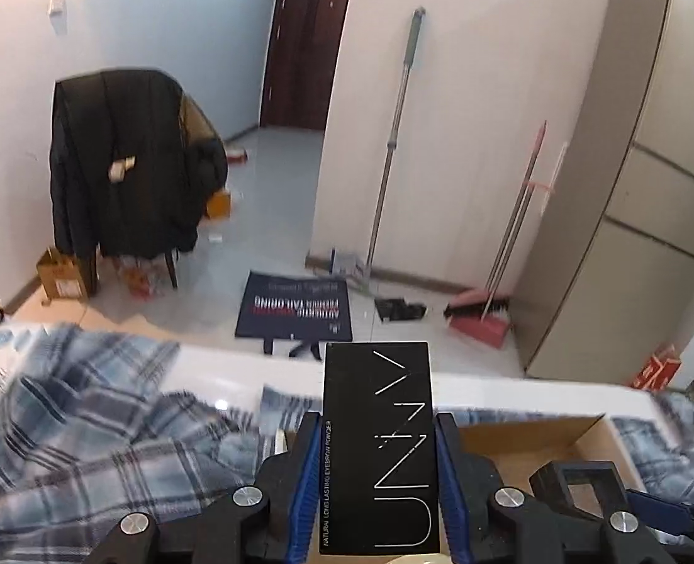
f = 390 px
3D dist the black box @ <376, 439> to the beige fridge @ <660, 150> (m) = 1.21
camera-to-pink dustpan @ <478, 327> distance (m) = 1.48
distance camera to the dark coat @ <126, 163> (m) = 1.04
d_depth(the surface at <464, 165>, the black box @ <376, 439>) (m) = 1.30
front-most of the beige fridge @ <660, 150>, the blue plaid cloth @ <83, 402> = blue plaid cloth
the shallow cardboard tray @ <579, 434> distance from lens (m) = 0.24
